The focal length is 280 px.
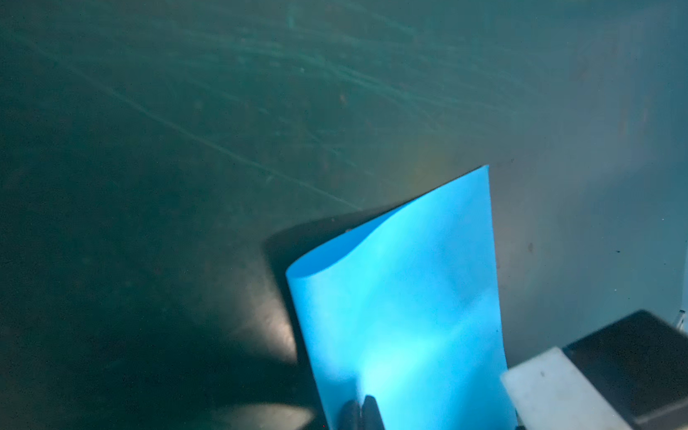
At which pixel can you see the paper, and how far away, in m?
[401, 355], 0.099 m

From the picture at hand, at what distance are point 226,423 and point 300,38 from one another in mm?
96

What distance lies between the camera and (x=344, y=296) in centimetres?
8.3

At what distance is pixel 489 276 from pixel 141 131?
13.3 centimetres

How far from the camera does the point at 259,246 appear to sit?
0.07m

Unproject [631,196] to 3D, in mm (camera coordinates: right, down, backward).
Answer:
(239, -14, -218)

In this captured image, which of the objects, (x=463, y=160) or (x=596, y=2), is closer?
(x=463, y=160)

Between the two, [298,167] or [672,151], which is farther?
[672,151]

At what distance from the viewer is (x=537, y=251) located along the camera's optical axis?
14.8 cm

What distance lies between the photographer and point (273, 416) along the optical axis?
0.08m

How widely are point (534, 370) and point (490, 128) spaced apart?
0.09 meters

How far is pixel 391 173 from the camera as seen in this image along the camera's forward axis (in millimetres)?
92

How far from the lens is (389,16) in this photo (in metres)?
0.09

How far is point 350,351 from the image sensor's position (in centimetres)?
8.6

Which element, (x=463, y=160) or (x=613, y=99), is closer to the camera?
(x=463, y=160)

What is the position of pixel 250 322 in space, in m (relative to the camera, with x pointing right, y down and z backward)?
(-0.025, 0.027, -0.074)

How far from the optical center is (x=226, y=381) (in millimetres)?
72

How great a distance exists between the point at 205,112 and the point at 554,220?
0.18 m
